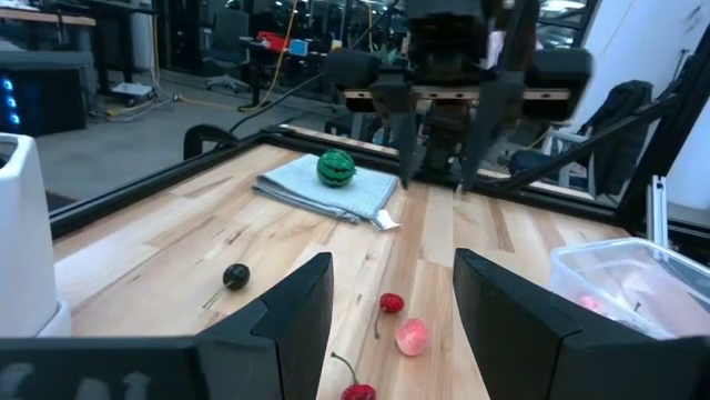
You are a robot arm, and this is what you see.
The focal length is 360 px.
how far away is the grey mat at (294, 188) from the camera in this shot
Roughly is fine. Don't use digits.
five hundred forty-one millimetres
What's the distance from my viewpoint to the small red cherry at (391, 302)? Roughly is fine. Don't use digits.
three hundred forty-one millimetres
Farther one, the green striped ball at (335, 167) or the spot at (69, 248)?
the green striped ball at (335, 167)
Which one is closer to the lens, the spot at (620, 123) or the spot at (137, 148), in this image?
the spot at (620, 123)
Tell me how far into the scene the spot at (533, 213) sits, measured from the camera. Roughly is fine. Don't use digits.
six hundred forty-six millimetres
am i right that the spot at (338, 131) is further from camera than the spot at (611, 201)
yes
